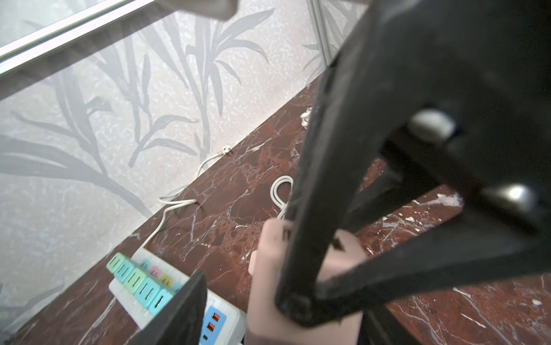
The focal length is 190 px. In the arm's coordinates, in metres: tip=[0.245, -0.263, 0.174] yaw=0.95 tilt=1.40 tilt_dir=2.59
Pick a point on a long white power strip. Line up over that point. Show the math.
Long white power strip: pixel (232, 333)
Spot straight below the gripper: below the image
Gap right in the image ≈ -0.111 m
Gap up in the image ≈ 0.028 m
Image right, in the arm's axes = (cos(yaw), sin(yaw)) = (cos(0.95), sin(0.95)) = (0.582, 0.813)
Image up, in the arm's axes = (-sin(yaw), cos(yaw)) = (-0.813, 0.582)
Move = gap right * image right + gap up * image up = -0.111 * (0.582, 0.813) + 0.028 * (-0.813, 0.582) = (-0.087, -0.074) m
Goal = tip + move = (0.245, -0.263) + (-0.087, -0.074) = (0.158, -0.337) m
Length of the move = sqrt((-0.087)^2 + (-0.074)^2) = 0.114 m
Lined up before the move (within 0.02 m)? 0.114 >= 0.02, so no
